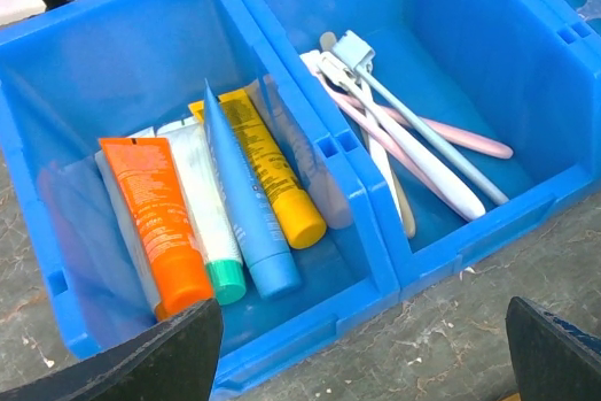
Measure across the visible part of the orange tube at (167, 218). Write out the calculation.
True size: about 3.3 cm
Endpoints: (134, 229), (188, 212)
Size in the image = sqrt((188 - 134)^2 + (229 - 212)^2) = 57 px
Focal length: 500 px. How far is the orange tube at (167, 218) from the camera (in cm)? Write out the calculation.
Distance from the camera = focal length * true size / size in the image = 500 * 3.3 / 57 = 28.9 cm
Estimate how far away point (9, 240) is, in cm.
35.7
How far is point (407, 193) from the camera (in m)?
0.362
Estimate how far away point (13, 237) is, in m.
0.358
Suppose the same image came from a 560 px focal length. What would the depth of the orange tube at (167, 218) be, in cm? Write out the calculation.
Distance from the camera = focal length * true size / size in the image = 560 * 3.3 / 57 = 32.4 cm
